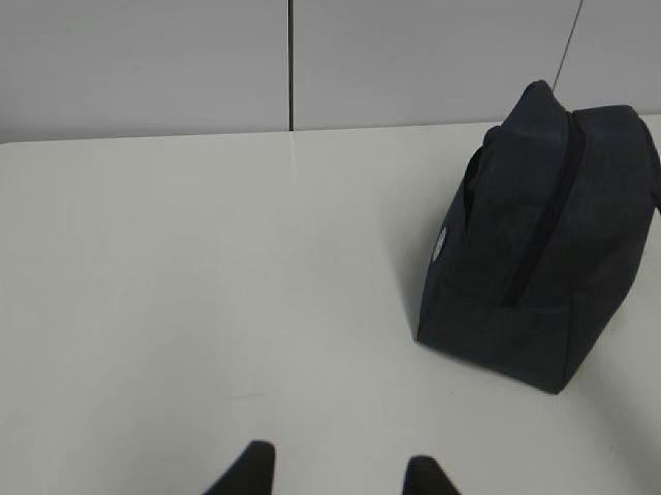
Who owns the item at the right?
Can't tell from the photo.
So how far away from us is the small pale label at <442, 242> in this picture? (in cm)
39.0
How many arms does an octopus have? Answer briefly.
Eight arms.
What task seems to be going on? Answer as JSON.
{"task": "possibly picking up or handling the dark fabric bag", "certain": false}
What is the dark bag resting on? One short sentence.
The dark bag is on a white table.
